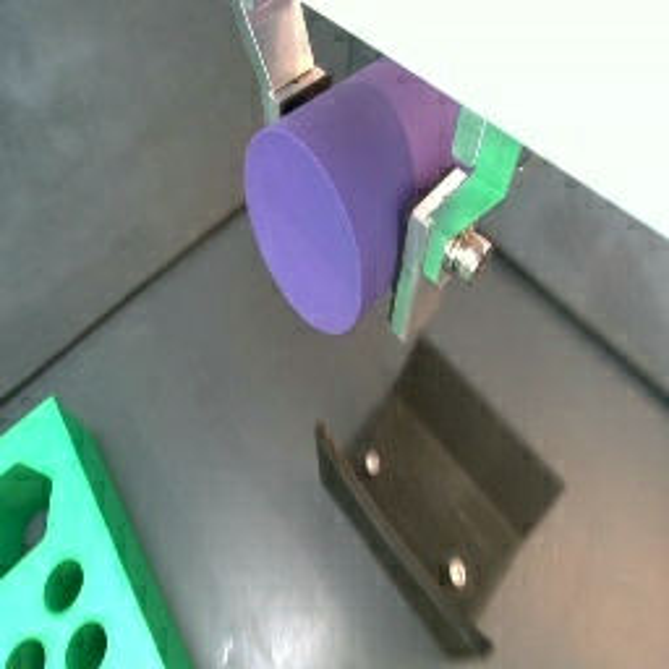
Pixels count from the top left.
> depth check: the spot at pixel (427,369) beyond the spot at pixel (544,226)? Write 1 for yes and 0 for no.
0
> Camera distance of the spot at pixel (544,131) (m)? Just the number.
0.07
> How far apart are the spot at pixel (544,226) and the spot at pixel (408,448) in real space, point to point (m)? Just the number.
0.19
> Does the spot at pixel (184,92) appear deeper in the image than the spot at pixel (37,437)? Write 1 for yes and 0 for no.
1
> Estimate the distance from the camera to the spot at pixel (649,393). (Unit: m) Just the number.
0.32
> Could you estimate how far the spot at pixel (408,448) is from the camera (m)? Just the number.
0.30
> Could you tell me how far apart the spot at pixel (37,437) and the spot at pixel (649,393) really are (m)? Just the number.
0.44
